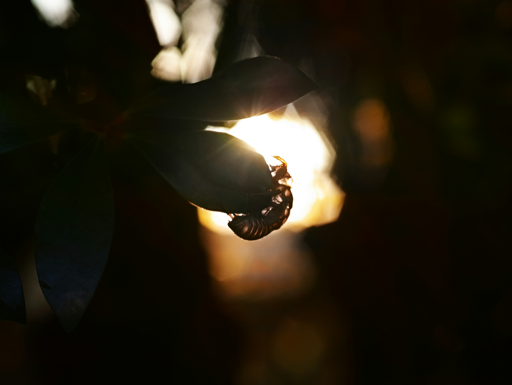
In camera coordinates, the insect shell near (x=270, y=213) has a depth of 103 millimetres.
